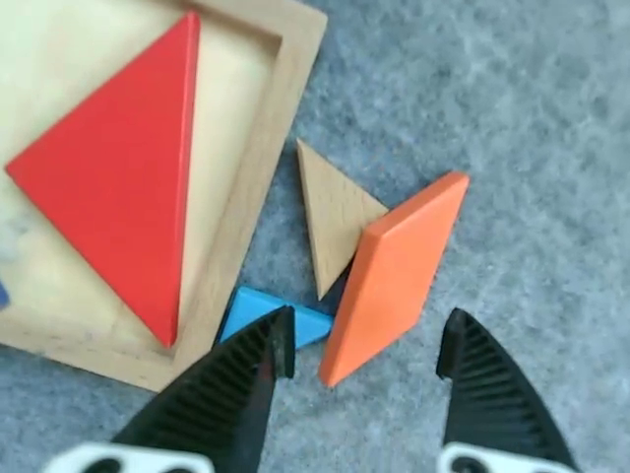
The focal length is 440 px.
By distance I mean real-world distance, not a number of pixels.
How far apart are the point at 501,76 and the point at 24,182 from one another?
13.9cm

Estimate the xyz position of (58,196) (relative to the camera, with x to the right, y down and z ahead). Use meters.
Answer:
(-0.074, -0.011, 0.123)

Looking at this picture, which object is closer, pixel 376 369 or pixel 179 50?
pixel 179 50

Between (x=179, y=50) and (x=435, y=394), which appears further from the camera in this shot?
(x=435, y=394)

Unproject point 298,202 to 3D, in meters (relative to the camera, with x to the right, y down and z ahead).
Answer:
(-0.009, -0.010, 0.136)

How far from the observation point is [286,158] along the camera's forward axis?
13.4cm

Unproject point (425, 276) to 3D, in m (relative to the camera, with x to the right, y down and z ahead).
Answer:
(0.030, 0.012, 0.133)

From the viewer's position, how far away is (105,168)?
0.122 m

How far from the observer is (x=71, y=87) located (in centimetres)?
12.5

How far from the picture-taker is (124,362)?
0.133 meters

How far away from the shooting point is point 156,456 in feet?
0.232

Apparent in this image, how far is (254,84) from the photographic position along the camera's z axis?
12.7cm

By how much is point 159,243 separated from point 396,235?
0.218 feet

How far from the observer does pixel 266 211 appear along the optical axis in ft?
0.447

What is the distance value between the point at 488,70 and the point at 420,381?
0.329 feet

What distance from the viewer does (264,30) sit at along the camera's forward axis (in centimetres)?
12.0

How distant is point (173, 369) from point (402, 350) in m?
0.072

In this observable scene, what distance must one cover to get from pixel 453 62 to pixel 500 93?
0.67 inches

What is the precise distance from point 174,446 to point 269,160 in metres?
0.077

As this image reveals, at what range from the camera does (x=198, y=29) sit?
121 millimetres

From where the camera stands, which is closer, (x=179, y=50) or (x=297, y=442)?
(x=179, y=50)
